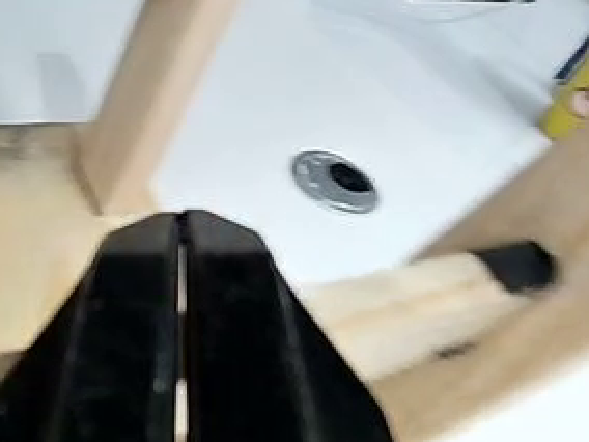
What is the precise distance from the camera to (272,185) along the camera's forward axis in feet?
1.193

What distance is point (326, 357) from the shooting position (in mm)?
69

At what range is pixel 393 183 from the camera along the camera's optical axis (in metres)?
0.421

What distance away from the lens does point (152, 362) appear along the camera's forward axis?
0.063 metres

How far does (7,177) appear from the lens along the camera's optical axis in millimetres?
275

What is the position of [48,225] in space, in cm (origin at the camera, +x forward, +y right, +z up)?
(26.5, -10.8, -0.2)

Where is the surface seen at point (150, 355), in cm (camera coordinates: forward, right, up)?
(6.4, -1.5, -1.4)

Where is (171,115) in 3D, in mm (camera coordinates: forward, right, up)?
(258, -51, 44)

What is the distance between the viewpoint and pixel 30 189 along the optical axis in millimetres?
276

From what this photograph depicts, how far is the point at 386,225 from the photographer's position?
1.248 feet

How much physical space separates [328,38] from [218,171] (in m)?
0.257

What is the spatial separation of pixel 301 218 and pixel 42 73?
173mm

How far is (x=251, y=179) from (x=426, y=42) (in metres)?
0.355

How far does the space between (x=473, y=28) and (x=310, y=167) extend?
1.409ft

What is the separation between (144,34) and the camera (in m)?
0.250

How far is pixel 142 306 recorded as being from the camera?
0.226ft
